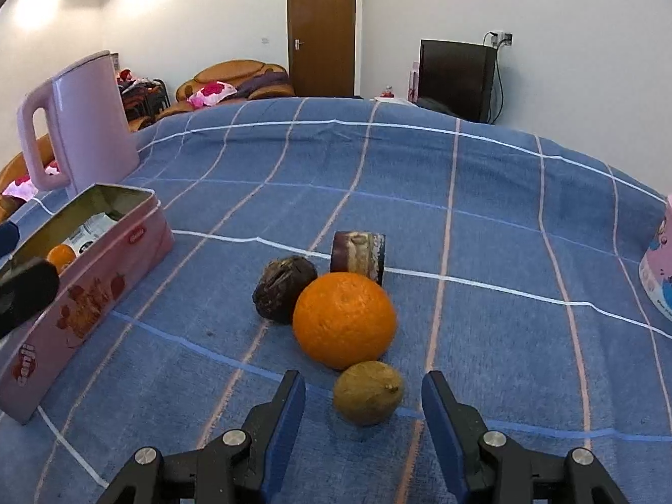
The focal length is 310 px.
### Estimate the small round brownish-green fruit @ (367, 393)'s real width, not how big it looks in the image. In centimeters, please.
2.5 centimeters

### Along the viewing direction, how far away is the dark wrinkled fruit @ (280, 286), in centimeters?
14.6 centimeters

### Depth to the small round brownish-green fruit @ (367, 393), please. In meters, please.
0.114 meters

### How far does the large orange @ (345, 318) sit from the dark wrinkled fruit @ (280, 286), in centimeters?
3.9 centimeters

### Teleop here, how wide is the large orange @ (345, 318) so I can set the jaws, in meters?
0.046 meters

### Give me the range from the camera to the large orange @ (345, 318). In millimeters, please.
128 millimeters

